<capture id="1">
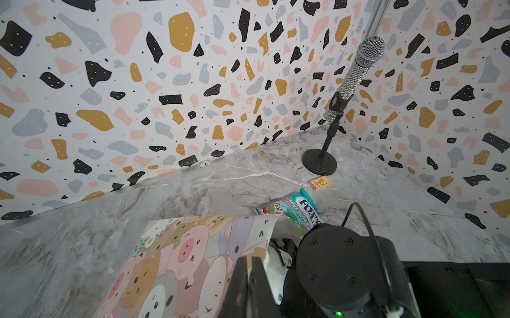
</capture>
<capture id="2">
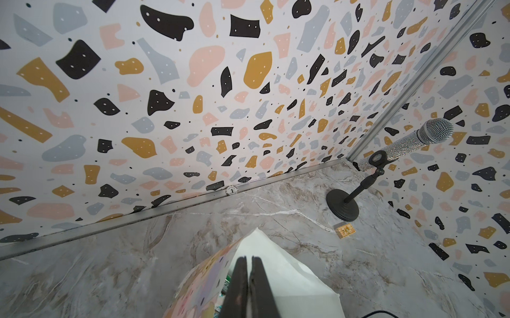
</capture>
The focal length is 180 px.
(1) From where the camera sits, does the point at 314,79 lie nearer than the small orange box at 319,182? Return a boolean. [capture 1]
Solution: false
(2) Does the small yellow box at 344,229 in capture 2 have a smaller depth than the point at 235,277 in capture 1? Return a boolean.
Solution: false
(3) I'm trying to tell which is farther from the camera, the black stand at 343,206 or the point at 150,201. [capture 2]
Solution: the black stand at 343,206
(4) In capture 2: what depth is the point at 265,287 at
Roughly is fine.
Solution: 3 in
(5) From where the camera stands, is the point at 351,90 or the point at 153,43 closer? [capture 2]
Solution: the point at 153,43
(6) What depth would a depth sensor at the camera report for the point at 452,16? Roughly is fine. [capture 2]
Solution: 19 in
